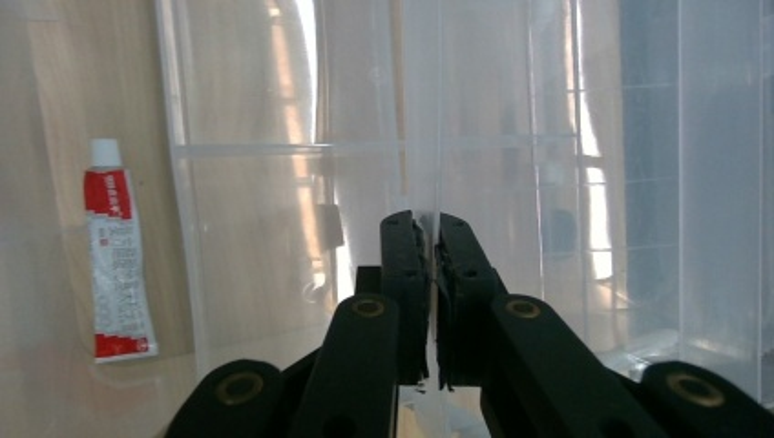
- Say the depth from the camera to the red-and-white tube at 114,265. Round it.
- 9 inches
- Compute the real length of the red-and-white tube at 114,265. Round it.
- 5 inches
